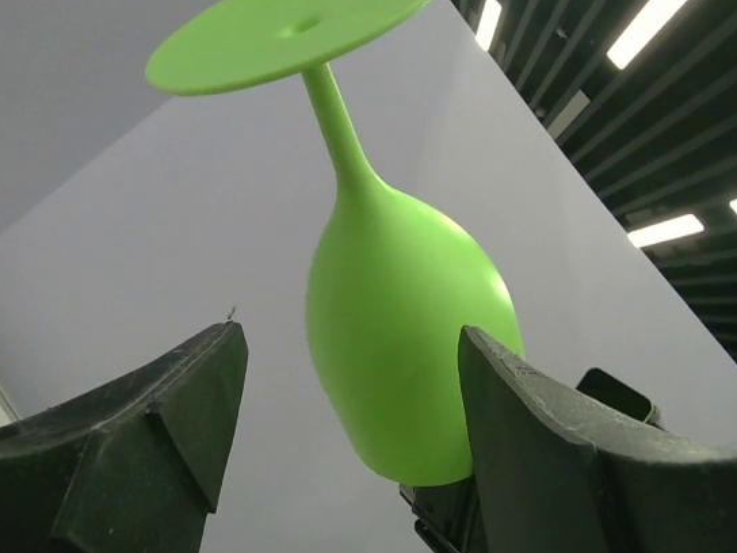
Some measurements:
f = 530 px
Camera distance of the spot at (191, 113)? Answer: 34.0 in
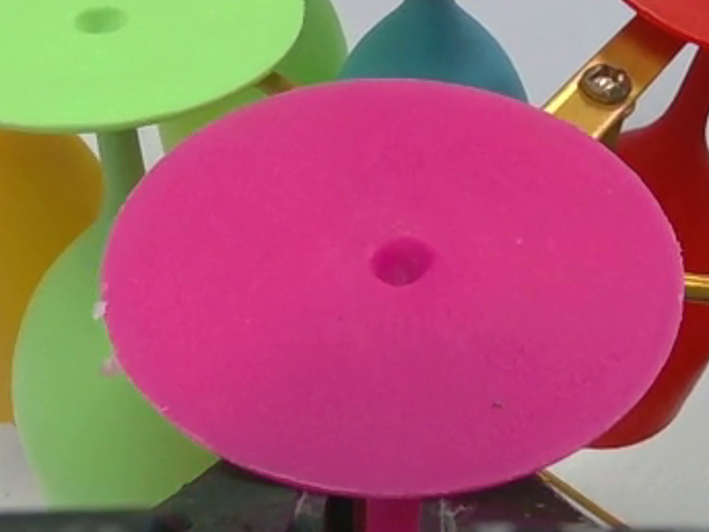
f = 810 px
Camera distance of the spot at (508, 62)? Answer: 10.3 in
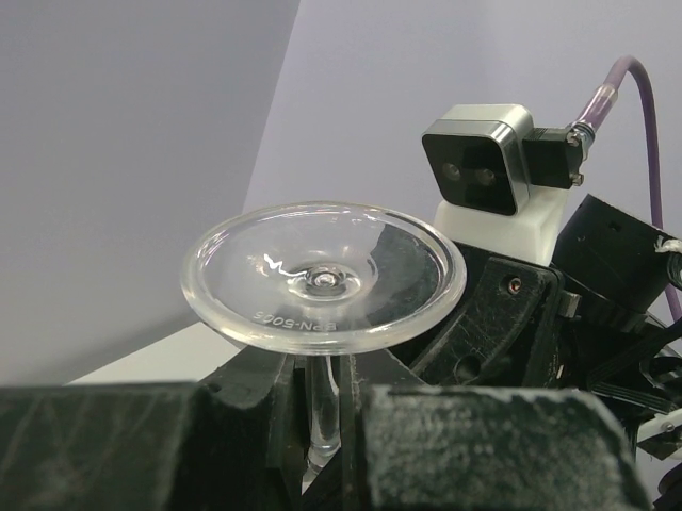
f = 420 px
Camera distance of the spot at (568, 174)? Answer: 6.4 in
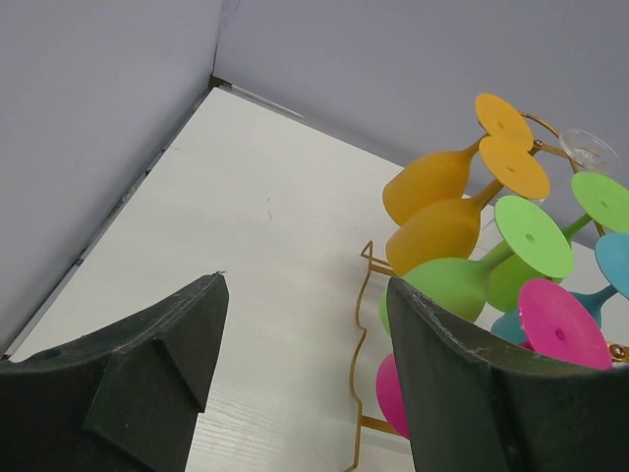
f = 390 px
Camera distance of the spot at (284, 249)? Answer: 24.7 in
